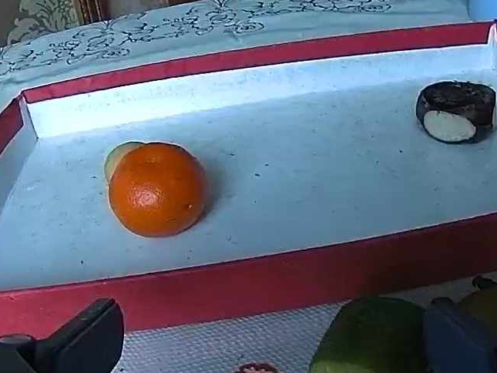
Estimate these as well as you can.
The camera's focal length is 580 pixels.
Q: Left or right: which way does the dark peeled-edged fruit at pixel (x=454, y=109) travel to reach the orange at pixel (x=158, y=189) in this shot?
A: Left.
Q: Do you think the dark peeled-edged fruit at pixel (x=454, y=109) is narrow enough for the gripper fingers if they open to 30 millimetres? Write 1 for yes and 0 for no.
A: 0
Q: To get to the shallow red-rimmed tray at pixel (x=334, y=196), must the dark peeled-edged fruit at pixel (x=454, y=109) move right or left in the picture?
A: Left.
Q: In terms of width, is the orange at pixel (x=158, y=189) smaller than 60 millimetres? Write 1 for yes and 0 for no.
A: 1
